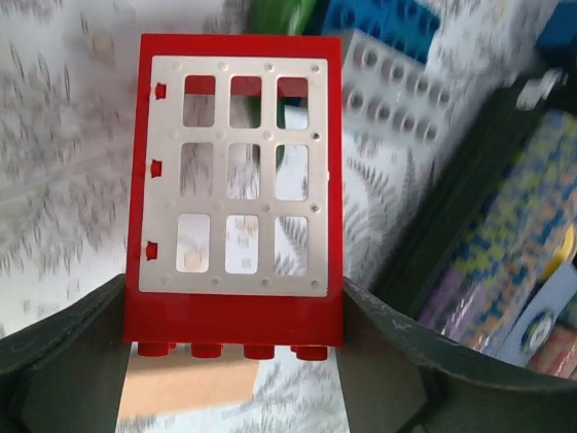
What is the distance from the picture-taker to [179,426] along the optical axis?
0.744 ft

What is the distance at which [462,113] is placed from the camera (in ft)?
0.909

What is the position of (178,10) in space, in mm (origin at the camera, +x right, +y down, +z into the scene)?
(-42, -77, 164)

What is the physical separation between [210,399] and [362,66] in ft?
0.551

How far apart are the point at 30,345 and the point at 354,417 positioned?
0.082 metres

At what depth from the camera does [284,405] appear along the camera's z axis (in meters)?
0.270

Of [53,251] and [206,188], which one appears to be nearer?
[53,251]

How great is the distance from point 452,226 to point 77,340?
0.217 metres

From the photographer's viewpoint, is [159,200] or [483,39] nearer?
[159,200]

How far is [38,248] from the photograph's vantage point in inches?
6.27

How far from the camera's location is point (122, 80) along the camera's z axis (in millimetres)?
160

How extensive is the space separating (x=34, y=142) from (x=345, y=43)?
0.397 ft

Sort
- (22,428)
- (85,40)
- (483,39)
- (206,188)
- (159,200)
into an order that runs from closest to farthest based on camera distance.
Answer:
(22,428) → (159,200) → (85,40) → (206,188) → (483,39)

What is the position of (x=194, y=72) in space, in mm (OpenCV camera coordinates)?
(-29, -44, 133)

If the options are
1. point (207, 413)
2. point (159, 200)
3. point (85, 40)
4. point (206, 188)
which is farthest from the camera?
point (207, 413)

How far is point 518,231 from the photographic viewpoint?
0.855ft

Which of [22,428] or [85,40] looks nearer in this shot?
[22,428]

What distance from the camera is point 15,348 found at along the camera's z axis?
0.078m

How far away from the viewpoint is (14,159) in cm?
14.6

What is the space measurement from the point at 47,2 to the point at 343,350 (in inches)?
5.70

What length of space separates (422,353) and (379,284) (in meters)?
0.193

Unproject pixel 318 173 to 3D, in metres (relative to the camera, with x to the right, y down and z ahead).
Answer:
(0.008, -0.013, 0.134)

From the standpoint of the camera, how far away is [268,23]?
0.170m
